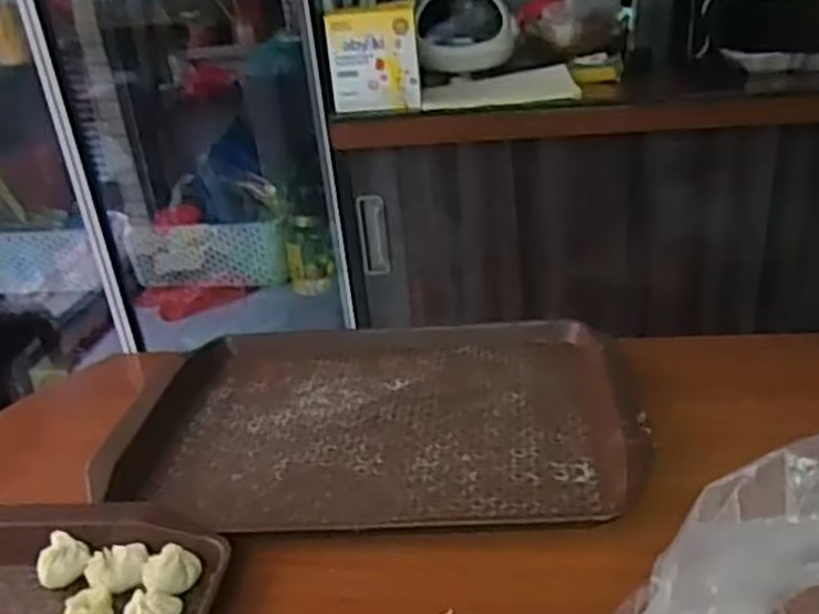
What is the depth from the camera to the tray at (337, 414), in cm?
67.5
